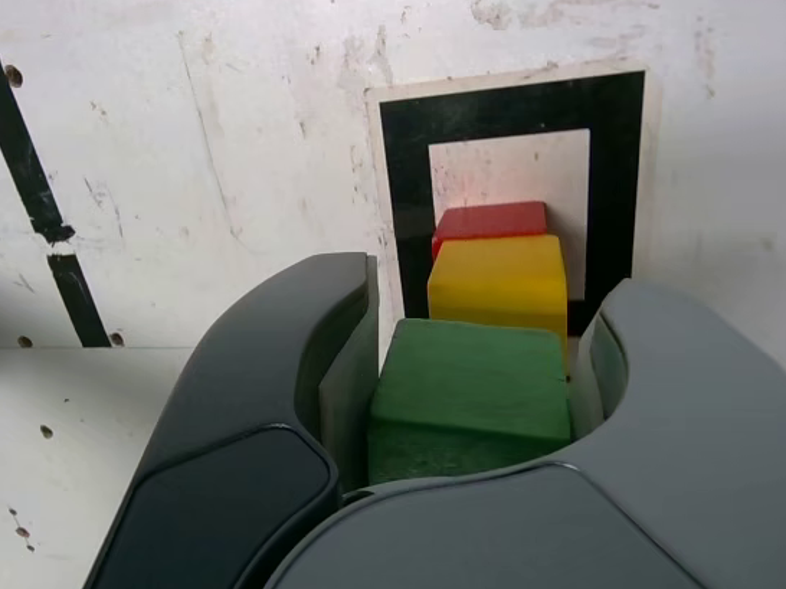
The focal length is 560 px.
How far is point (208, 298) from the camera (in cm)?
28.5
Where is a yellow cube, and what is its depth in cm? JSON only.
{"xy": [495, 284], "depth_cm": 16.6}
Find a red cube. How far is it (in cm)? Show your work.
Location: (490, 218)
Endpoints: (434, 233), (546, 211)
Apparent size = sqrt((546 - 434)^2 + (233 - 211)^2) = 114 px
True size ≈ 4.4 cm
Distance from the camera = focal length * true size / apparent size = 560 * 4.4 / 114 = 21.6 cm
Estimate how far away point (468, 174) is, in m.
0.226
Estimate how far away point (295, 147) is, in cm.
23.8
